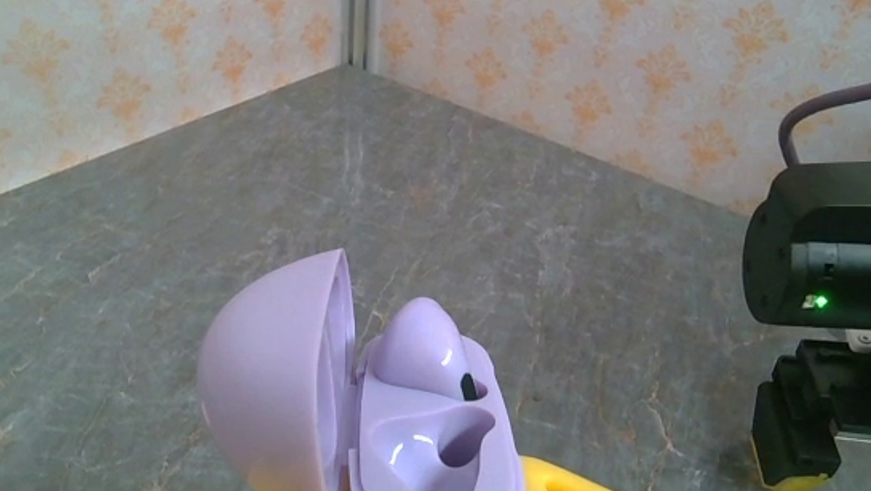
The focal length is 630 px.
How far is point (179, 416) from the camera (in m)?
0.380
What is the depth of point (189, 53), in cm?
67.8
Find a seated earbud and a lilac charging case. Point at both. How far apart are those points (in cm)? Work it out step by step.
Seated earbud: at (419, 352), depth ≈ 8.6 cm
Lilac charging case: at (309, 419), depth ≈ 6.2 cm
Difference in the image plane ≈ 1.1 cm
Depth difference = 8.6 − 6.2 = 2.4 cm
Total distance = √(difference in the image plane² + depth difference²) = √(1.1² + 2.4²) = 2.6 cm
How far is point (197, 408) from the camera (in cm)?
38.7
